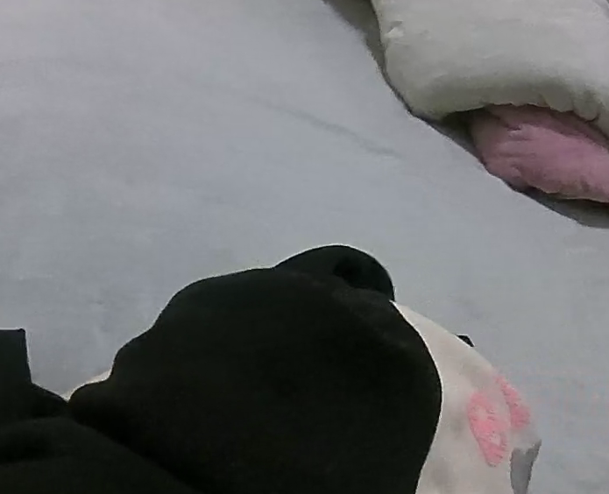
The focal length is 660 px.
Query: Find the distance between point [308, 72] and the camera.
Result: Point [308, 72] sits about 70.1 cm away.
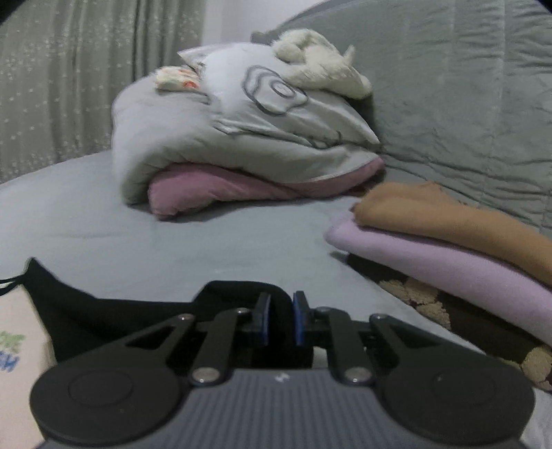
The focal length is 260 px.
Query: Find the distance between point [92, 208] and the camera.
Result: Point [92, 208] sits about 46.2 cm away.
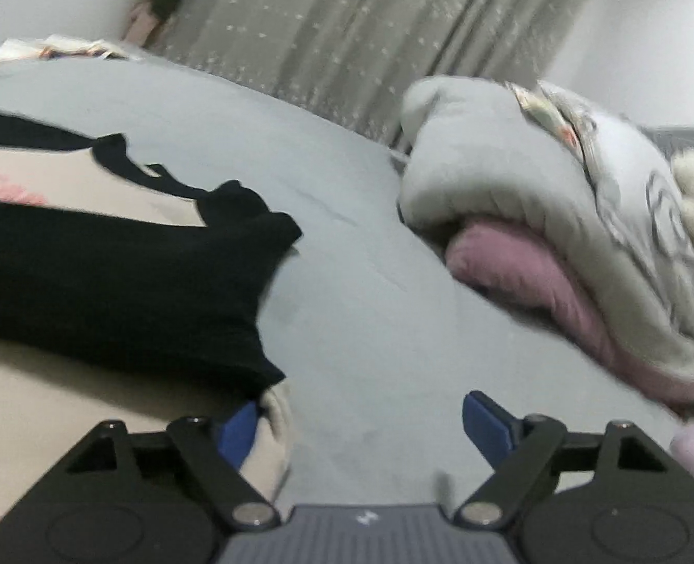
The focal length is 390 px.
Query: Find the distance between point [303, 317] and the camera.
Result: Point [303, 317] sits about 22.6 cm away.
